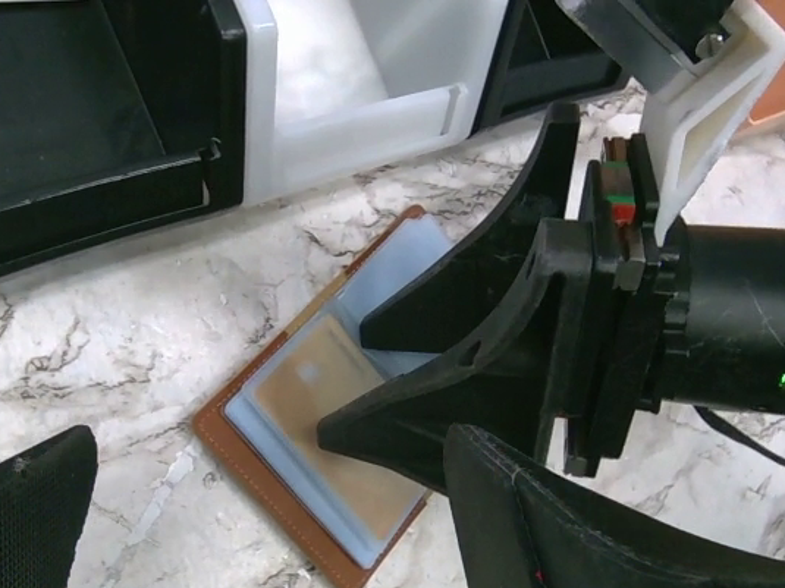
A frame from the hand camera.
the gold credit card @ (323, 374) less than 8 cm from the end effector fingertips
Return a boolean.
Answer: false
